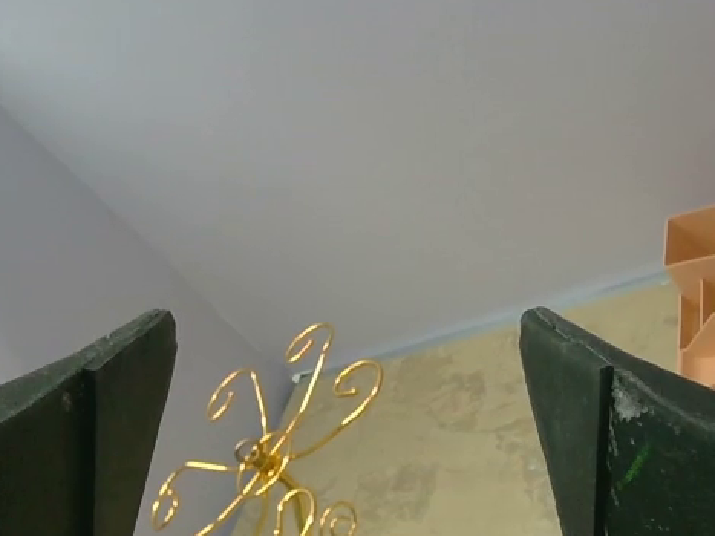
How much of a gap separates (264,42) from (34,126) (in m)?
0.465

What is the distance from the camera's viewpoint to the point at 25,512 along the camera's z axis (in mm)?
82

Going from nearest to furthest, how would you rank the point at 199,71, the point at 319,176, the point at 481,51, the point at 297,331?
the point at 481,51 < the point at 199,71 < the point at 319,176 < the point at 297,331

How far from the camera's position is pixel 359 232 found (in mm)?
912

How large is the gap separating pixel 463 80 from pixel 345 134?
0.176 metres

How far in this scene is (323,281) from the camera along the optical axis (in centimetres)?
101.1

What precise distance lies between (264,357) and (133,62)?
61.5cm

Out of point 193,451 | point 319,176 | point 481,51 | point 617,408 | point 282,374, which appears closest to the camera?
point 617,408

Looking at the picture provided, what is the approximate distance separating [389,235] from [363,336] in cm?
24.9

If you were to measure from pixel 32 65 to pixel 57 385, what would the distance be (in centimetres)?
94.4

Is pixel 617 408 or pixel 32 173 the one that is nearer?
pixel 617 408

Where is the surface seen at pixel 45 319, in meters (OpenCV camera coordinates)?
(-0.476, 0.078, 0.908)

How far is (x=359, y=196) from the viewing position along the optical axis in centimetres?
86.6

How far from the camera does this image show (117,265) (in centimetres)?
102.2

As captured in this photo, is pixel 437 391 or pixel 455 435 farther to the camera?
pixel 437 391

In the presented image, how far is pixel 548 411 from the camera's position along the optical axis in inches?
5.12

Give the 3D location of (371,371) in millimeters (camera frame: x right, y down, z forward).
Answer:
(24, 179, 1048)

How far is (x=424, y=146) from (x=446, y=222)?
0.411 ft

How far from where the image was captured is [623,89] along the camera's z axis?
0.652m

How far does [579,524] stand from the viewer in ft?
0.372

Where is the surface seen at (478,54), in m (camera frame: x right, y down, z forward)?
(0.136, -0.241, 0.673)

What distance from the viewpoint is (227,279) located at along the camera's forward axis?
1.083m

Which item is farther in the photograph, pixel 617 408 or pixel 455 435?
pixel 455 435
